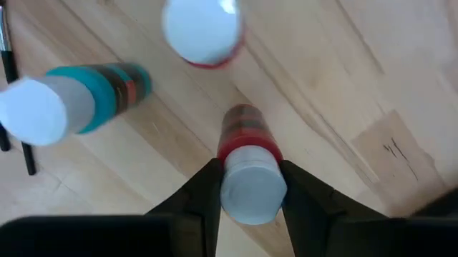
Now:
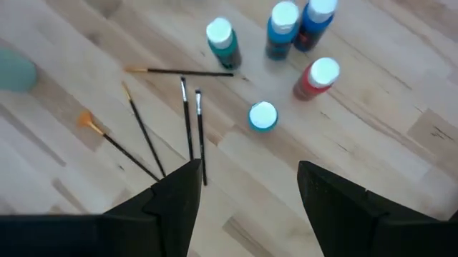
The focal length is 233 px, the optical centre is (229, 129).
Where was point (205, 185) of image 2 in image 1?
[33, 175]
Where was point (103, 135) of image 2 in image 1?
out of view
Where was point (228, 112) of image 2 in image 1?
[67, 55]
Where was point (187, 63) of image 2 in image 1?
out of view
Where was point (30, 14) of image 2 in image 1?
out of view
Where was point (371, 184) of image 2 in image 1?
hidden
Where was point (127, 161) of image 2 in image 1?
out of view
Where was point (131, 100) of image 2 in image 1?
out of view
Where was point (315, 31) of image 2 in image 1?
out of view
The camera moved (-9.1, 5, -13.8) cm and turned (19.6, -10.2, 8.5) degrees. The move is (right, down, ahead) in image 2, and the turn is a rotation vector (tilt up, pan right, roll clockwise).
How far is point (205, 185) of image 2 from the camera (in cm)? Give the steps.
Same point in image 1: (33, 175)
Lens distortion: small
With the camera's turn undone = (33, 175) rotated by (-19.6, 10.2, -8.5) degrees = (87, 283)
Disparity in x = 87 - 205 = -118 px
Pixels from centre = 87 - 229 = -142 px
Depth = (focal length × move right - pixels from centre × move ahead) / disparity = (233 × (-9.1) - (-142) × (-13.8)) / (-118) = (-2120.3 - 1959.6) / (-118) = -4079.9 / (-118) = 34.6 cm
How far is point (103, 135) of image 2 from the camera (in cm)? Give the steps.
Same point in image 1: out of view, so can't triangulate
Depth ≈ 36.2 cm
